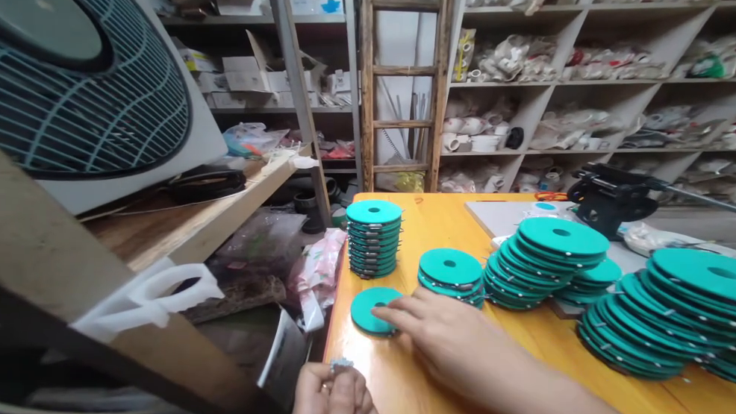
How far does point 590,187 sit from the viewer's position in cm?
46.1

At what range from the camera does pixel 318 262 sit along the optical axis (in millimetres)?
434

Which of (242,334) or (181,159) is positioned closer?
(181,159)

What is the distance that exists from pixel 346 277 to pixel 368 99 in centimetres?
101.4

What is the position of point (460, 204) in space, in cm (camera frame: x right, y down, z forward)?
(24.7, -0.7, 63.2)

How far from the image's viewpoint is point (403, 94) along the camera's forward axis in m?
1.290

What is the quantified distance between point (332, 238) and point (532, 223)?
36.0 cm

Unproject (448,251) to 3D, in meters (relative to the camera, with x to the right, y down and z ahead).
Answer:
(0.113, 0.084, 0.333)

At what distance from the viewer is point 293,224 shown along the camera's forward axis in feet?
2.074

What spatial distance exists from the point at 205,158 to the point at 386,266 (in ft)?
1.076

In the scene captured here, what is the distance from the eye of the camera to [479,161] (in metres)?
1.579

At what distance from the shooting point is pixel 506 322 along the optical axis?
12.16 inches

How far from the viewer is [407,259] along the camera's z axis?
42.3 centimetres

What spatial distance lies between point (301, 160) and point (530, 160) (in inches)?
73.08

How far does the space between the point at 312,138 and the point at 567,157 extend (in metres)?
1.989

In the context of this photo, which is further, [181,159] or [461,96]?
[461,96]

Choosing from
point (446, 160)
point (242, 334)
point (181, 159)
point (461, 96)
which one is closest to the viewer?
point (181, 159)

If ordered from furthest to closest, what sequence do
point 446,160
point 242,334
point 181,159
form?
point 446,160
point 242,334
point 181,159

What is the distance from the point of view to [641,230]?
459mm

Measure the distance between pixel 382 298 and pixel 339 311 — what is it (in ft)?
0.207

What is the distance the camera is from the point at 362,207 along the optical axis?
34.6cm

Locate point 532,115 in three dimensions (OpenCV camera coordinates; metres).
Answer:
(0.876, -0.643, 1.257)
